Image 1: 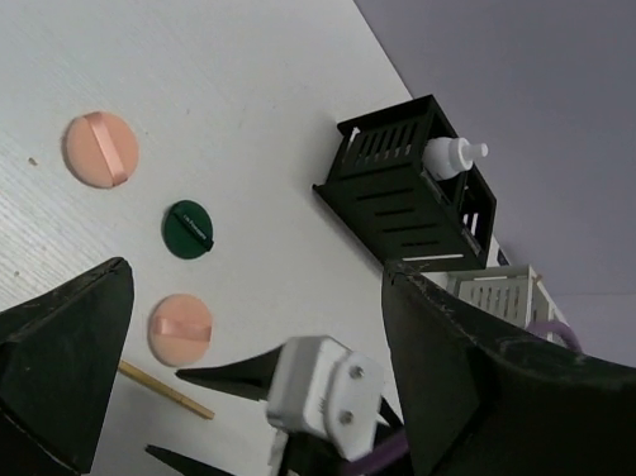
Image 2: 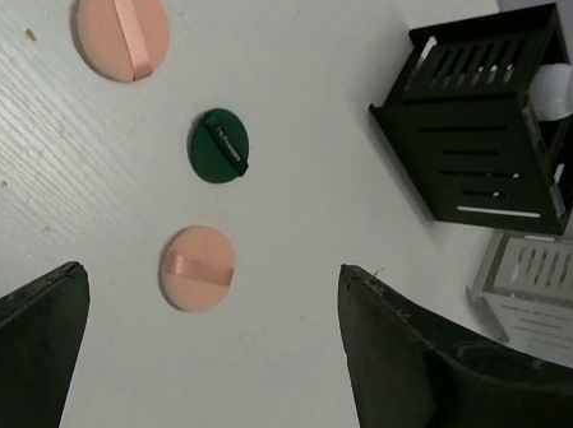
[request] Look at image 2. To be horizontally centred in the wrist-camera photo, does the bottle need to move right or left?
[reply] left
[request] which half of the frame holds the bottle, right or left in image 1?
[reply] right
